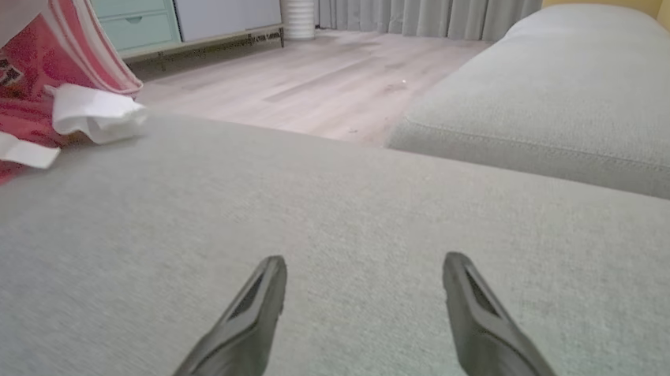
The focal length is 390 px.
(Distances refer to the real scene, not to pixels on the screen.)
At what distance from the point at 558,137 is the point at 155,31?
2267mm

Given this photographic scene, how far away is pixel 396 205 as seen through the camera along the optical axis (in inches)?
9.69

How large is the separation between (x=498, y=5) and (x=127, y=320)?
380.6 centimetres

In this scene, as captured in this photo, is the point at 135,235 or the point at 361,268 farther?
the point at 135,235

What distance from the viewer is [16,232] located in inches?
9.37

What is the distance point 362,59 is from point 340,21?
1.541 m

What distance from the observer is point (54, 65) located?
35.8 centimetres

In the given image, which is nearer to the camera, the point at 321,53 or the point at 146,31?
the point at 146,31

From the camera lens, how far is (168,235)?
0.733ft

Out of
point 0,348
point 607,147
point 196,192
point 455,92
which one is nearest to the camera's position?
point 0,348

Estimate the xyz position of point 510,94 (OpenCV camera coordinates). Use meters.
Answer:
(0.250, -0.133, 0.558)

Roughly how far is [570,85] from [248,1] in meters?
2.599

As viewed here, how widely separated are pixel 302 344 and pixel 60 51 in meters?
0.352

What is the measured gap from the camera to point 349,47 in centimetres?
312.5

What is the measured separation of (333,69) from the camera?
2.466 meters

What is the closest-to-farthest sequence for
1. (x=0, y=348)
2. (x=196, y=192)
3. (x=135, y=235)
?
(x=0, y=348)
(x=135, y=235)
(x=196, y=192)

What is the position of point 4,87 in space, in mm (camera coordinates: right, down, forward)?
(-271, -82, 337)

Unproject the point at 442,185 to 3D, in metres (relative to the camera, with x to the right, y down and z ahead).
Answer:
(0.077, -0.002, 0.276)

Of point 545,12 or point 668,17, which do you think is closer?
point 668,17

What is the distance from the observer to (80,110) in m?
0.347

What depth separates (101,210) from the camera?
0.832 ft

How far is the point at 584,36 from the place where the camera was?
39.37 inches

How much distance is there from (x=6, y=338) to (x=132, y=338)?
0.191 feet
